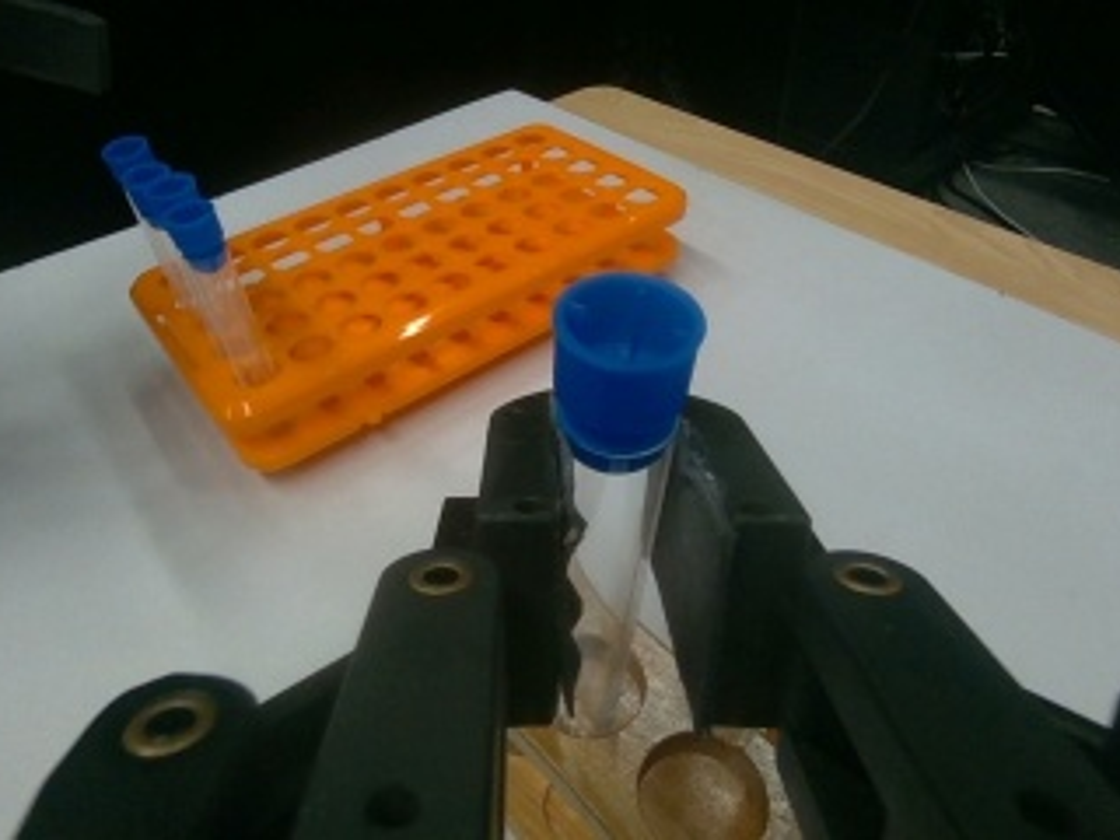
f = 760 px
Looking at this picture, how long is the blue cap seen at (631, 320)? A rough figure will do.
around 2 cm
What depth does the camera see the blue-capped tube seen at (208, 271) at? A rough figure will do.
Roughly 25 cm.
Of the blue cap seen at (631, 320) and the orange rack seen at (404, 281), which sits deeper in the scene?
I'd go with the orange rack.
